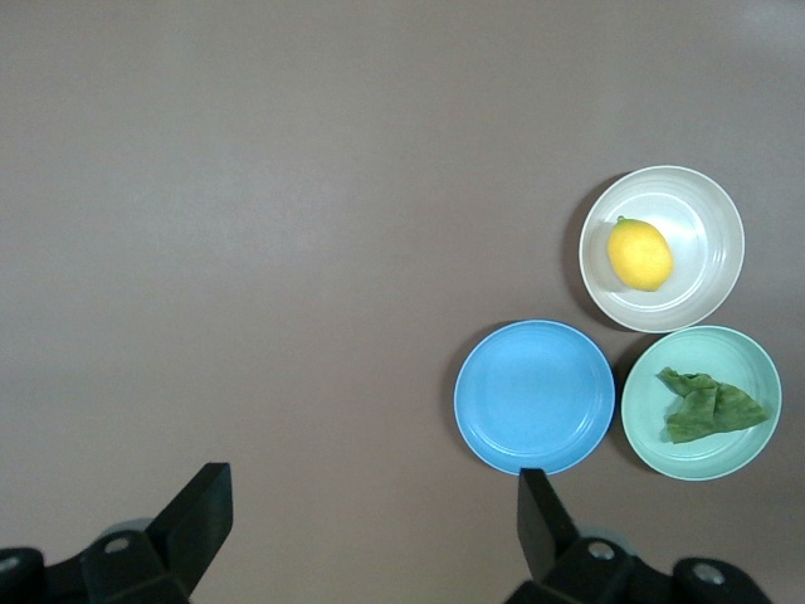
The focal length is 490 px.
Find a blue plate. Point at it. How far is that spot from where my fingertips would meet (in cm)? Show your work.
Where the fingertips would meet: pixel (375, 491), depth ≈ 16.4 cm
Blue plate: pixel (535, 386), depth ≈ 61.2 cm
Forward = object depth − fingertip depth = 61.2 − 16.4 = 44.8 cm
Right of the fingertips ≈ 17.2 cm
Down from the fingertips ≈ 3.8 cm
Total distance = √(forward² + right² + down²) = √(44.8² + 17.2² + 3.8²) = 48.1 cm
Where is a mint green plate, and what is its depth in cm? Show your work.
Pixel: (722, 352)
Opposite edges: (621, 403), (780, 403)
Size in the image = 780 − 621 = 159 px
True size ≈ 19.5 cm
Distance from the camera = focal length × true size / size in the image = 490 × 19.5 / 159 = 60.1 cm
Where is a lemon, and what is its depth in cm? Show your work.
Pixel: (638, 251)
Opposite edges: (608, 244), (673, 266)
Size in the image = √((673 − 608)² + (266 − 244)²) = 69 px
True size ≈ 7.4 cm
Distance from the camera = focal length × true size / size in the image = 490 × 7.4 / 69 = 52.6 cm
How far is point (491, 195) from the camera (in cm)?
59.2
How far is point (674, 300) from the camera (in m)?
0.59
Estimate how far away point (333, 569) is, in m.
0.65
